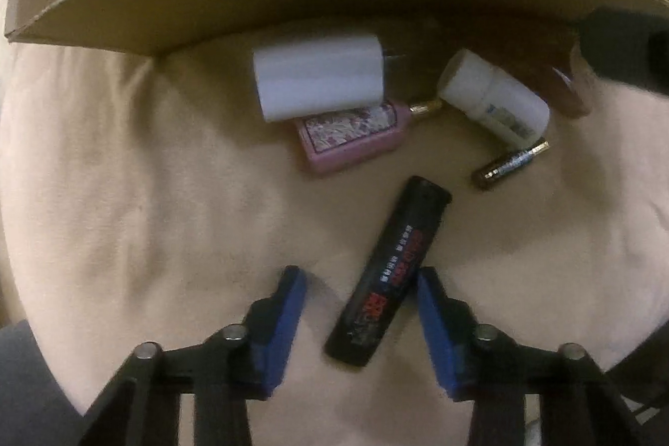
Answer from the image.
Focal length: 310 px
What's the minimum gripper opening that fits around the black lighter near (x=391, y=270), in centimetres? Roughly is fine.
It measures about 2 cm.
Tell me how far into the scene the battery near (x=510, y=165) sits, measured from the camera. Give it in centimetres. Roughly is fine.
It's roughly 12 cm from the lens.
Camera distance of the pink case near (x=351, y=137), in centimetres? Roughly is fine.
That's 11 cm.
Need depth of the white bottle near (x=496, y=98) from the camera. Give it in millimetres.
Roughly 110 mm.
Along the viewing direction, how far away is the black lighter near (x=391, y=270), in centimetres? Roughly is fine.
Somewhere near 11 cm.
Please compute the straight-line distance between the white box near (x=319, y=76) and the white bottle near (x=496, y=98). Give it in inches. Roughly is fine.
It comes to 3 in.
